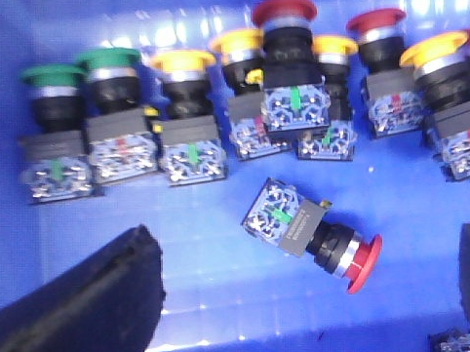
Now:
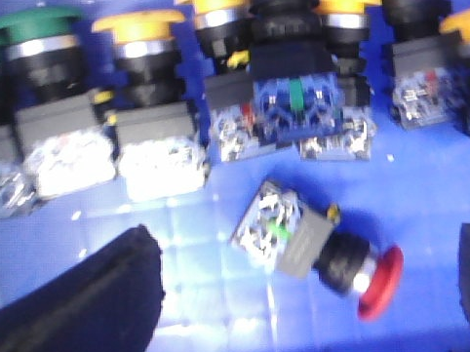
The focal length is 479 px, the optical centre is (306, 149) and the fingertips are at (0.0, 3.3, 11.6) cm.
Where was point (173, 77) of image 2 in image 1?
[204, 98]
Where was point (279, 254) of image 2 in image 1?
[281, 234]
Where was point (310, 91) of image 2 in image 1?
[305, 97]
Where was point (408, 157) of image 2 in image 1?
[384, 169]
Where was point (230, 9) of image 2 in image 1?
[249, 50]
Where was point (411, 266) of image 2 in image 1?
[392, 259]
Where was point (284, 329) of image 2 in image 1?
[284, 313]
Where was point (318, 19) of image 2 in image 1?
[312, 53]
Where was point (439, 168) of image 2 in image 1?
[409, 177]
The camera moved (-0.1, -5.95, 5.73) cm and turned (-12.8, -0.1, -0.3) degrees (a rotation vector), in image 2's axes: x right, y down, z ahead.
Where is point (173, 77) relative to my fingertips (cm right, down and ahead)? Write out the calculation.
In image 1: (204, 98)
Lens distortion: small
Corrected for the turn = (204, 98) rotated by (12.8, 0.1, 0.3) degrees = (200, -15)
Parallax in y = -15 - 77 = -92 px
Pixels from centre = -15 - 149 = -164 px
Depth = (focal length * move down - pixels from centre * move ahead) / parallax = (479 * (-5.95) - (-164) * 5.73) / (-92) = (-2850.05 - (-939.72)) / (-92) = -1910.33 / (-92) = 20.8 cm
Right of the camera = (x - centre x) * depth / focal length = (173 - 306) * 20.8 / 479 = -5.8 cm
Down from the camera = (y - centre y) * depth / focal length = (77 - 149) * 20.8 / 479 = -3.1 cm
From the fingertips = (right, down, depth) - fingertips = (-5.8, -3.1, 20.8) - (0.0, 3.3, 11.6) = (-5.8, -6.4, 9.2) cm
Between the fingers? no
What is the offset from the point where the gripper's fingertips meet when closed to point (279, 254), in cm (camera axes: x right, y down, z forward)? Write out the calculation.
In image 1: (281, 234)
Lens distortion: small
Corrected for the turn = (281, 234) rotated by (12.8, 0.1, 0.3) degrees = (282, 126)
Parallax in y = 126 - 254 = -128 px
Pixels from centre = 126 - 149 = -23 px
Depth = (focal length * move down - pixels from centre * move ahead) / parallax = (479 * (-5.95) - (-23) * 5.73) / (-128) = (-2850.05 - (-131.79)) / (-128) = -2718.26 / (-128) = 21.2 cm
Right of the camera = (x - centre x) * depth / focal length = (279 - 306) * 21.2 / 479 = -1.2 cm
Down from the camera = (y - centre y) * depth / focal length = (254 - 149) * 21.2 / 479 = 4.6 cm
From the fingertips = (right, down, depth) - fingertips = (-1.2, 4.6, 21.2) - (0.0, 3.3, 11.6) = (-1.2, 1.3, 9.6) cm
Between the fingers? no
